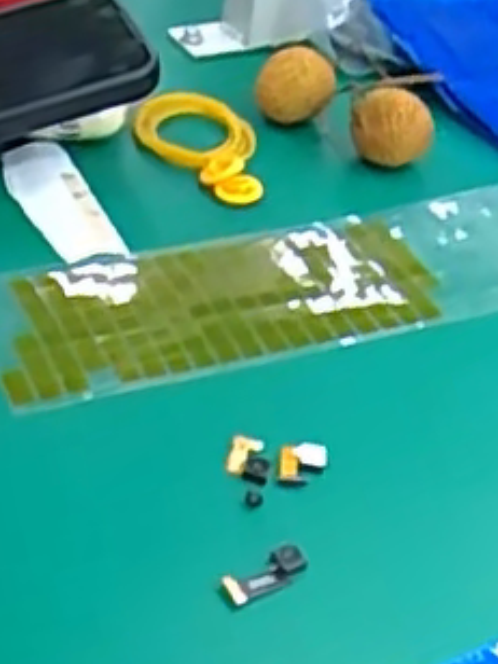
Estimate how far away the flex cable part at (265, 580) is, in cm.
37.2
